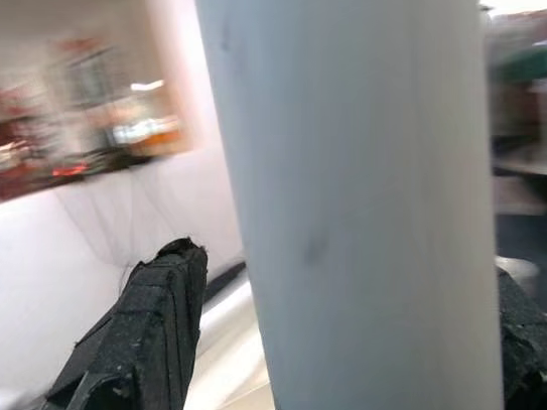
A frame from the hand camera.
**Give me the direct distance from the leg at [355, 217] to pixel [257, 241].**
Approximately 16 mm

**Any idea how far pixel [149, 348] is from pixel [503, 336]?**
Approximately 57 mm

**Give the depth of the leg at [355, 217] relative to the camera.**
Approximately 52 mm

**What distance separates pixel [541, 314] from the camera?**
Approximately 70 mm

